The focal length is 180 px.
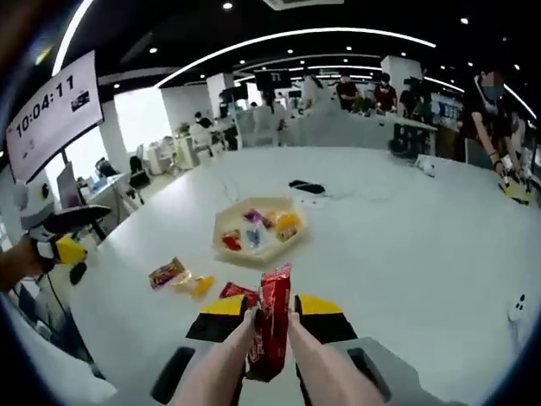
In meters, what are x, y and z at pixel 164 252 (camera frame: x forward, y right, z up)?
(0.389, -0.264, -0.121)

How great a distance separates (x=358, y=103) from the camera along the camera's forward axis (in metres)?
2.548

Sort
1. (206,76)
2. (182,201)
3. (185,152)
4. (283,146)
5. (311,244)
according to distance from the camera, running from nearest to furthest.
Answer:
(311,244), (182,201), (283,146), (185,152), (206,76)

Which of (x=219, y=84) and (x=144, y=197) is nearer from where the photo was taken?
(x=144, y=197)

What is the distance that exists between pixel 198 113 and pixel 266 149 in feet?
15.885

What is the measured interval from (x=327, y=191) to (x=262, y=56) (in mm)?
5785

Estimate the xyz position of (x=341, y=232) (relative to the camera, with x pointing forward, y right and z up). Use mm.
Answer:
(364, 151, -62)

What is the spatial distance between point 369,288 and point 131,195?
2711mm

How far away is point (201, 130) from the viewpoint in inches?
123.64

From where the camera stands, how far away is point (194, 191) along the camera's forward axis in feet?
2.250

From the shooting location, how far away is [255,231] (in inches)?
15.17

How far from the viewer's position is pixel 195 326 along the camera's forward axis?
65 millimetres

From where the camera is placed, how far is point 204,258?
1.180 ft

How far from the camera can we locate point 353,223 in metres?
0.384

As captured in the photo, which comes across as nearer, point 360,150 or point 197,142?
point 360,150

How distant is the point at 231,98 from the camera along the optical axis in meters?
3.467

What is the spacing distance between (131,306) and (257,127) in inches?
87.02

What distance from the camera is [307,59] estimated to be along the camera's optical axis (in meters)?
4.806

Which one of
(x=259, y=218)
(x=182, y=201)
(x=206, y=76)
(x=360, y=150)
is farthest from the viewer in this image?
(x=206, y=76)

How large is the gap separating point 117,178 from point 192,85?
5332 millimetres

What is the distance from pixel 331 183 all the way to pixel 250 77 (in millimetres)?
7086

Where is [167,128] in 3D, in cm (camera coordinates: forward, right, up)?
(469.4, -319.8, 235.4)

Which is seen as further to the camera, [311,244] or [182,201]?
[182,201]
